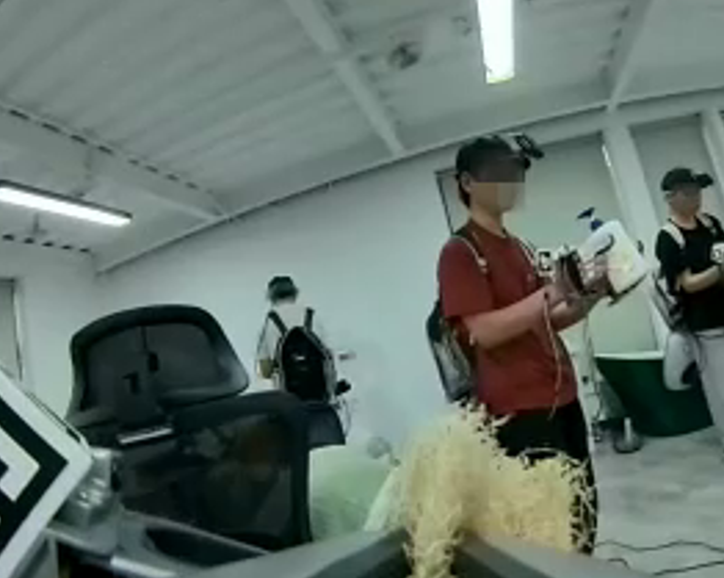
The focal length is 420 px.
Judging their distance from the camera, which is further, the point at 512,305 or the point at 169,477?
the point at 512,305

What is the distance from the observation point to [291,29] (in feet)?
7.33

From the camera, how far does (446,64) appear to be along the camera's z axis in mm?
2742

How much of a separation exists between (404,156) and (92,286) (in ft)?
12.77

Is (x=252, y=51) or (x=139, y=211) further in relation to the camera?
(x=139, y=211)

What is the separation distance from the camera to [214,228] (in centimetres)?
430.6

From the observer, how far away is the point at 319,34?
2.07 meters

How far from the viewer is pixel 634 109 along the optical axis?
3.08 metres

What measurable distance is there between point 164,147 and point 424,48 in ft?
6.93

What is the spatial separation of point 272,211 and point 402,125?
4.899 feet

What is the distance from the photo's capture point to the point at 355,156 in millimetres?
3729

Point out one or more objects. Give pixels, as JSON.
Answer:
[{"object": "straw-coloured fibre scrubber", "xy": [460, 485]}]

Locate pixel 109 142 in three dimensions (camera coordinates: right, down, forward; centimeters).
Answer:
(-186.6, -107.4, 286.8)

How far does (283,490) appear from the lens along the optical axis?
741 millimetres

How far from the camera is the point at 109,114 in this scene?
257.5 centimetres

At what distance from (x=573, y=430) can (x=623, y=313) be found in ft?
8.67

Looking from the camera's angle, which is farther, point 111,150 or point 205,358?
point 111,150

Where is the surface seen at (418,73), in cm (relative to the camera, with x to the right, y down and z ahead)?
(36.1, -154.3, 280.7)
